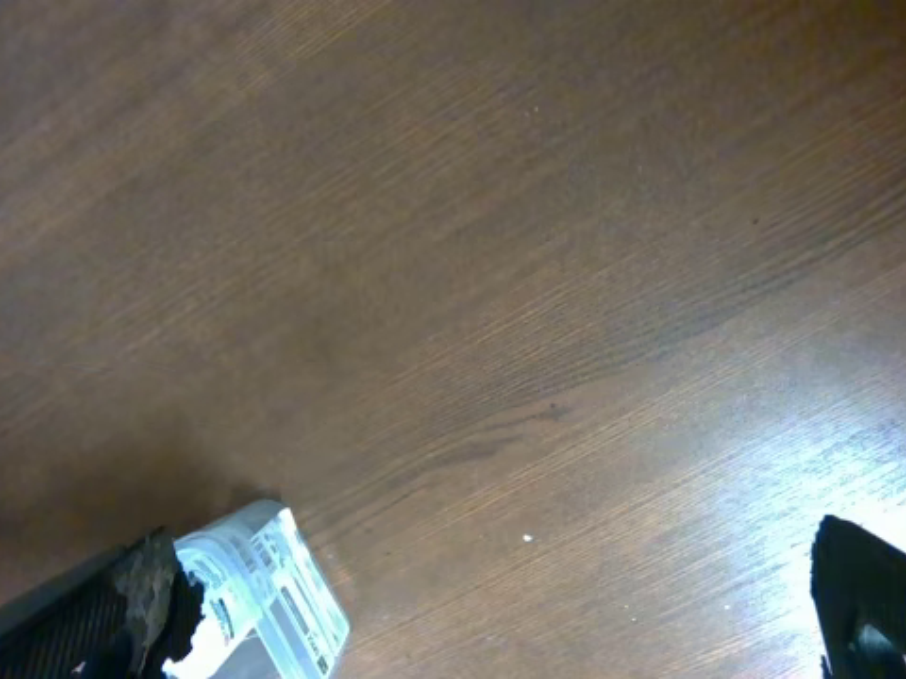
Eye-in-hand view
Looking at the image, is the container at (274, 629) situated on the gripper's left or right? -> In this image, the container at (274, 629) sits on the gripper's left.
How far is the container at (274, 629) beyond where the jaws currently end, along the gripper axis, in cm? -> Only counting the approach direction, the container at (274, 629) is forward of the fingertip plane by 15.4 cm.
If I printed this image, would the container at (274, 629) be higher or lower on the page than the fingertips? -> The container at (274, 629) is lower in the image.
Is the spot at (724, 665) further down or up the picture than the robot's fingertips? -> The spot at (724, 665) is further down in the picture.
